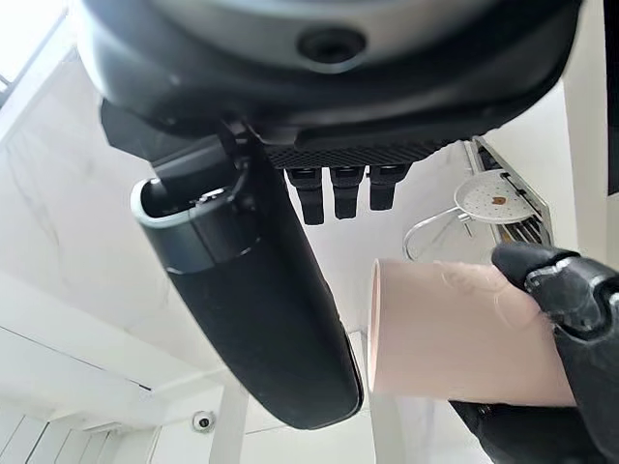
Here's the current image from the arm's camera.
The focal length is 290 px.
**Question:** For this image, is point [558, 364] less than 20 cm away from the camera? Answer yes or no.
**Answer:** Yes

**Question:** For this image, is point [398, 147] less than 3 cm away from the camera? Answer yes or no.
**Answer:** No

**Question:** For this image, is point [389, 190] less than 7 cm away from the camera? Answer yes or no.
**Answer:** No

**Question:** For this image, is point [54, 109] less than 200 cm away from the camera? Answer yes or no.
**Answer:** Yes

**Question:** For this image, is point [541, 292] less than 5.5 cm away from the camera? Answer yes or no.
**Answer:** No

**Question:** For this image, is point [62, 229] less than 70 cm away from the camera? Answer yes or no.
**Answer:** No

**Question:** How far is point [44, 290] from me, looking through this camera?
**Answer:** Close to 121.7 cm.

